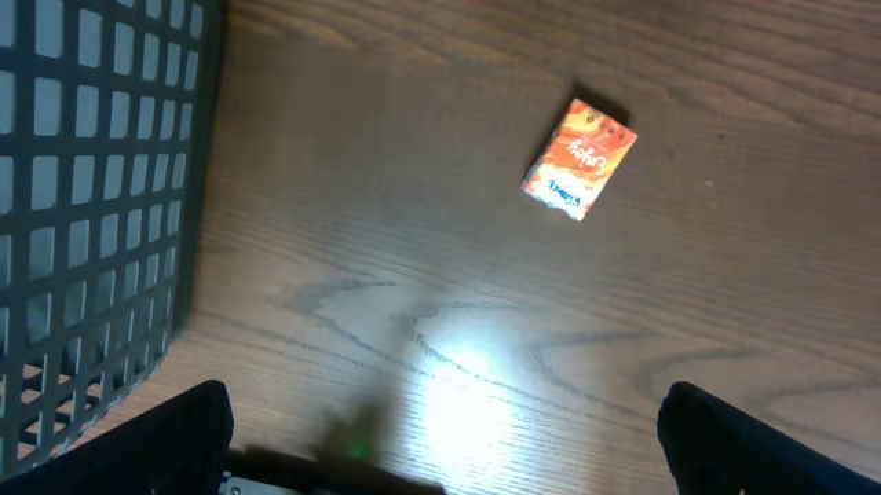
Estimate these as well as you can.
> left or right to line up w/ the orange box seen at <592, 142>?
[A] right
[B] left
[A]
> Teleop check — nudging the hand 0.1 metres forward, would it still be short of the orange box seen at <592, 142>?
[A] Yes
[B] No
[A]
